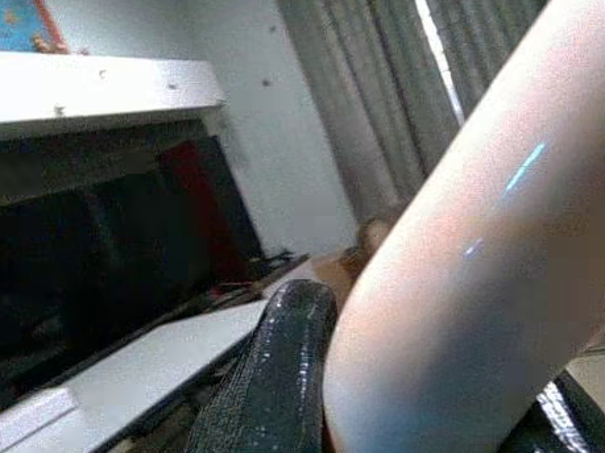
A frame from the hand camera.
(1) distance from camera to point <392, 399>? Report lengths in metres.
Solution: 0.059
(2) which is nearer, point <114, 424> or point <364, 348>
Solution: point <364, 348>
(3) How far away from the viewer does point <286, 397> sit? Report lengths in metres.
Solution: 0.057
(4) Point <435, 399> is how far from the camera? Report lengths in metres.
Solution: 0.058
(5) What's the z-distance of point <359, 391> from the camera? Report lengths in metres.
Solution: 0.061
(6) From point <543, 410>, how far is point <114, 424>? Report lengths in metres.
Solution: 1.128
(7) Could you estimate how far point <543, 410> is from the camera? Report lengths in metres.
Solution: 0.060
